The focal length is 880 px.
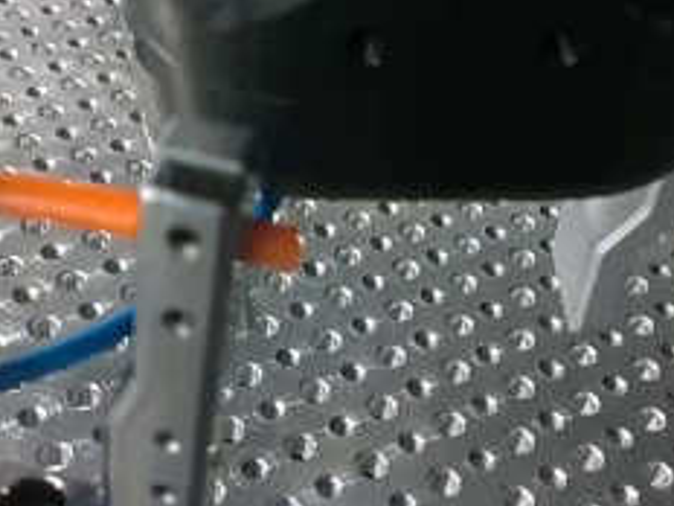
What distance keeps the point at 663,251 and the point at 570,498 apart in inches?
4.89

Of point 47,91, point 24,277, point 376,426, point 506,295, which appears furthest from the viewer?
point 47,91

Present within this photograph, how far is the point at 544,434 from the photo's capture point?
0.255 metres

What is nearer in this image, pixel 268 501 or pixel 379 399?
pixel 268 501

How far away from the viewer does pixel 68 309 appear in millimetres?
262

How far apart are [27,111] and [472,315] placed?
0.588 feet

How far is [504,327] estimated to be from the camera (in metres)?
0.284

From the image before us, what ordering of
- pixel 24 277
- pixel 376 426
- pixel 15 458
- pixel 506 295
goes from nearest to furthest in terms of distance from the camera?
pixel 15 458 → pixel 376 426 → pixel 24 277 → pixel 506 295

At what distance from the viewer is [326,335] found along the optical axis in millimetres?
272

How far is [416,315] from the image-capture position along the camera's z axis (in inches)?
11.12

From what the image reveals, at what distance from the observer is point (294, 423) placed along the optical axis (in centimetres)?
24.4

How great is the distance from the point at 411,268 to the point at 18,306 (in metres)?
0.126

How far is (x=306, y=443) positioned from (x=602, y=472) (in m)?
0.084

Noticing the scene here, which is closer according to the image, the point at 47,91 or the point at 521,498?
the point at 521,498

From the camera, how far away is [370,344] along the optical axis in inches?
10.62

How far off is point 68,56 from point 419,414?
0.212 meters

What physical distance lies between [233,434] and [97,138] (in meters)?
0.138

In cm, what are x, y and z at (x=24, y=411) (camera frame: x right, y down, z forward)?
(-8.2, 4.2, 23.4)

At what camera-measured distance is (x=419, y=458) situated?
242 millimetres

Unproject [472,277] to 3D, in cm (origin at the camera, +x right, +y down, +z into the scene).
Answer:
(4.6, 0.8, 30.0)

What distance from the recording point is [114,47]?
370 mm

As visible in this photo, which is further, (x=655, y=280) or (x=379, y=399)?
(x=655, y=280)

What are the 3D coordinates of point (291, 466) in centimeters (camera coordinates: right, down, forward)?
(-1.2, 5.7, 23.4)
